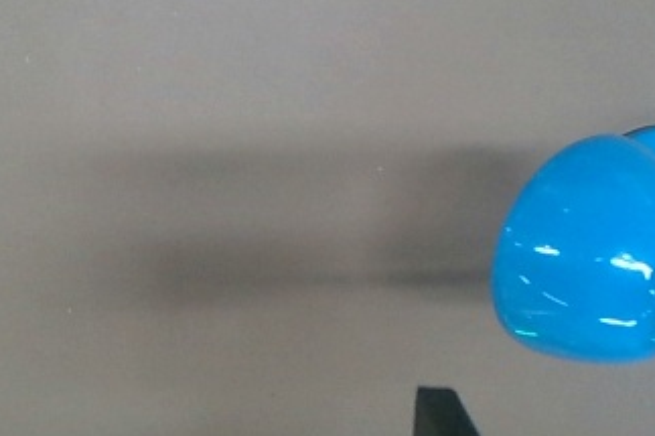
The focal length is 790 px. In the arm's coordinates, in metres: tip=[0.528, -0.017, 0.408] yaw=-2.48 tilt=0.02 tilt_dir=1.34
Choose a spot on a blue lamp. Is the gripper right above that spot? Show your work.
Blue lamp: pixel (615, 268)
Where the gripper would land: (230, 129)
Gap right in the image ≈ 0.172 m
Gap up in the image ≈ -0.031 m
Image right, in the arm's axes = (cos(yaw), sin(yaw)) = (cos(-2.48), sin(-2.48)) = (-0.789, -0.614)
Image up, in the arm's axes = (-sin(yaw), cos(yaw)) = (0.614, -0.789)
Move = gap right × image right + gap up × image up = 0.172 × (-0.789, -0.614) + (-0.031) × (0.614, -0.789) = (-0.155, -0.081) m
Goal = tip + move = (0.528, -0.017) + (-0.155, -0.081) = (0.373, -0.098) m
Length of the move = √((-0.155)² + (-0.081)²) = 0.175 m
Lined up (within 0.02 m)? 0.175 ≥ 0.02, so no
